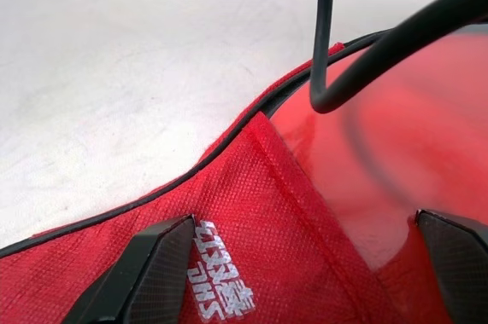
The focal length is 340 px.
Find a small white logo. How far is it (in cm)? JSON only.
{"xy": [231, 301], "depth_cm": 9.0}
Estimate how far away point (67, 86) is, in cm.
17.0
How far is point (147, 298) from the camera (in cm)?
6.8
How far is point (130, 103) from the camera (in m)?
0.16
